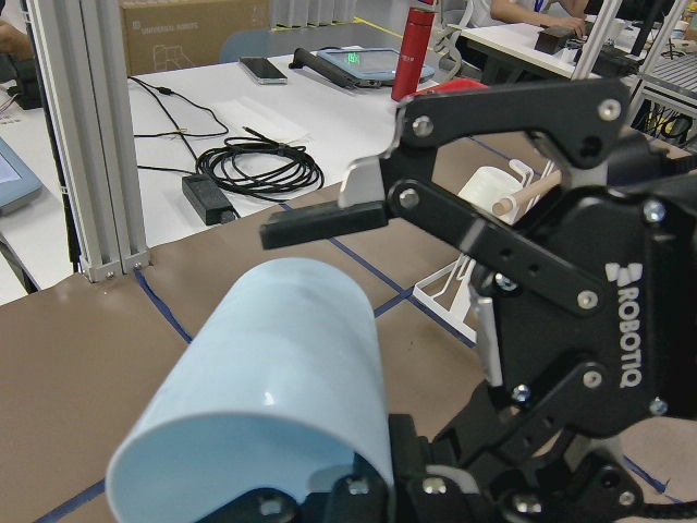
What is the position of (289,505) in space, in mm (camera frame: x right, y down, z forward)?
(-13, 50, 105)

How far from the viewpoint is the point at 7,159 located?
30.60 inches

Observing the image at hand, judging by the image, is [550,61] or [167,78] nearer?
[167,78]

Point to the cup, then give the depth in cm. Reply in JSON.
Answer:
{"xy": [273, 372], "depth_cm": 11.8}

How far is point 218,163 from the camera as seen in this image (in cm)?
92.0

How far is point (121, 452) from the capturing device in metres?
0.122

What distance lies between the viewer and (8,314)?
499 millimetres

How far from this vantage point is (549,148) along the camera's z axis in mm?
145

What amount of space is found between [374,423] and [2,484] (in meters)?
0.389

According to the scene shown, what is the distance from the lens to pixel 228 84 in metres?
1.225

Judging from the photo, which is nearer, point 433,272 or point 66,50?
point 66,50

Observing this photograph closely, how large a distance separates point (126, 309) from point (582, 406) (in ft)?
1.582

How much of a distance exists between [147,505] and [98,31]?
1.317 ft

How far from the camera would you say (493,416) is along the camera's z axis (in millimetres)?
169

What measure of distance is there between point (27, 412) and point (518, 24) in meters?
2.432

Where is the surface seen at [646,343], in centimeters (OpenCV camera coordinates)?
(8.9, 2.4, 15.2)

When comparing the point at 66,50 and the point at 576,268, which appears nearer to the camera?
the point at 576,268

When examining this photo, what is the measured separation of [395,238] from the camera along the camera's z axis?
712 mm
